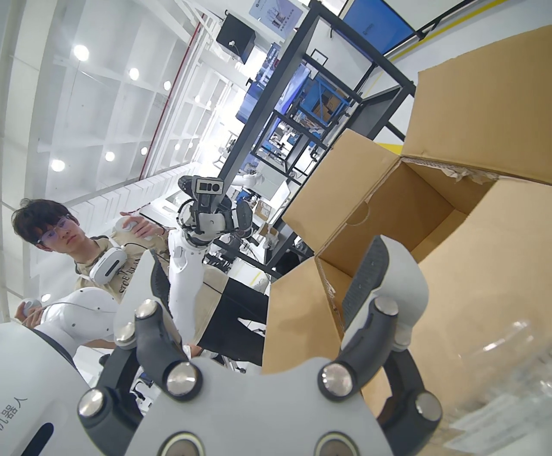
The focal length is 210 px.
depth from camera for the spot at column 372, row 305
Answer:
Approximately 7.1 cm.
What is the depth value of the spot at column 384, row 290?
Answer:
Approximately 7.4 cm.
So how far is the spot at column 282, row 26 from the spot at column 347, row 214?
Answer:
Approximately 382.0 cm.
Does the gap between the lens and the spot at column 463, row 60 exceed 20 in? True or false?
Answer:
False.
